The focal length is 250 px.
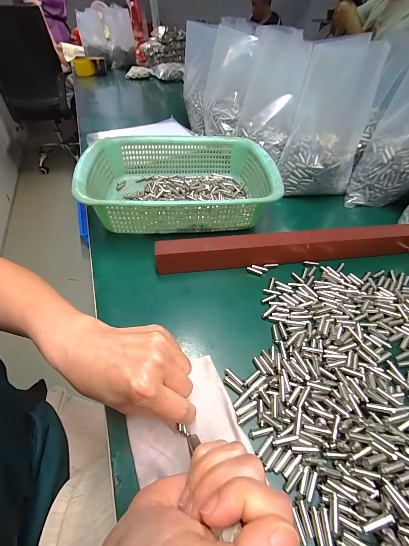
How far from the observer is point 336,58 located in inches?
13.57

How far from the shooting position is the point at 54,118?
189.5 centimetres

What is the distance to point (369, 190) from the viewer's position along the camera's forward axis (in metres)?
0.433

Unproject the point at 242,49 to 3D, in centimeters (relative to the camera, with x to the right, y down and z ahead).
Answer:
(7.8, -46.6, 51.3)

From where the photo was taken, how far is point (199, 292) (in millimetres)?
310

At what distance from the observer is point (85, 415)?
1.191ft

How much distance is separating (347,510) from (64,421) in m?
0.354

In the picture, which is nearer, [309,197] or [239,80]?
[309,197]

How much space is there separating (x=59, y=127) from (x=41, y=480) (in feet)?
7.972

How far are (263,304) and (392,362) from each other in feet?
0.455

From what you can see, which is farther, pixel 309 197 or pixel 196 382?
pixel 309 197

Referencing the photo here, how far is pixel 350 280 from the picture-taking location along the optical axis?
32.3 centimetres

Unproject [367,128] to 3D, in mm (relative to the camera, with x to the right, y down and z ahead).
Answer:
(302, -267, 453)

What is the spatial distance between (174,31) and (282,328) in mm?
1418

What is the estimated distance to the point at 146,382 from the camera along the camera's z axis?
6.55 inches

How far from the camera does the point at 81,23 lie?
1.157 m

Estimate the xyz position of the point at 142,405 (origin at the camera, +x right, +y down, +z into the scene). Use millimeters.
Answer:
(-42, 91, 168)

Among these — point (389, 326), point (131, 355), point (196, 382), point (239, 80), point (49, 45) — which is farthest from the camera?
point (49, 45)

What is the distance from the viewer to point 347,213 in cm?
45.3

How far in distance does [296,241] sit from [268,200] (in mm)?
68

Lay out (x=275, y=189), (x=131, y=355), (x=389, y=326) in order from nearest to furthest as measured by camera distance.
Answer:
(x=131, y=355) < (x=389, y=326) < (x=275, y=189)

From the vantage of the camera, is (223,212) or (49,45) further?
(49,45)

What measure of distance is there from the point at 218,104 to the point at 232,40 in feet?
0.369
